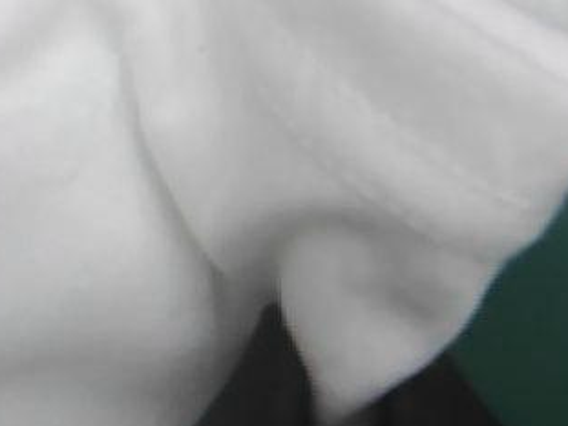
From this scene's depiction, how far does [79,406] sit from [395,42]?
2.59 inches

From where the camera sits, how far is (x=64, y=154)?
0.136 meters

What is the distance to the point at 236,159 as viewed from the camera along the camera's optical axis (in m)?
0.129

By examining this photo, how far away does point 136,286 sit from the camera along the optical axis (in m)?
0.128

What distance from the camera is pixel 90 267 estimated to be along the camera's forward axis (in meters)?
0.129

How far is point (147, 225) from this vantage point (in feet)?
0.431

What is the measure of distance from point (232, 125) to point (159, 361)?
0.034 m

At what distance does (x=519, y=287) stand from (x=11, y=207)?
0.273ft

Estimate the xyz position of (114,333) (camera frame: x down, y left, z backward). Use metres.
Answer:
(0.016, 0.023, -0.126)

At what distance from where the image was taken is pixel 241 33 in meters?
0.132

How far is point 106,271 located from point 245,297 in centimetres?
2.0

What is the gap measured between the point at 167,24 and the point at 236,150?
0.078ft

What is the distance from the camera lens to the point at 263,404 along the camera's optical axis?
0.308 feet

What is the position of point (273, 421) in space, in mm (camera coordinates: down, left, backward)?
(20, 1, -91)

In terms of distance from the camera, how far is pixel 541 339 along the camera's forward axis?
15.6 cm

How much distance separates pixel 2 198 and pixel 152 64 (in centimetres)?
2.9

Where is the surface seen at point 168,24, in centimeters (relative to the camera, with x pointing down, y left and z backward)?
(-2.9, 1.7, -13.6)

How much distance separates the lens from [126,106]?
0.136 meters
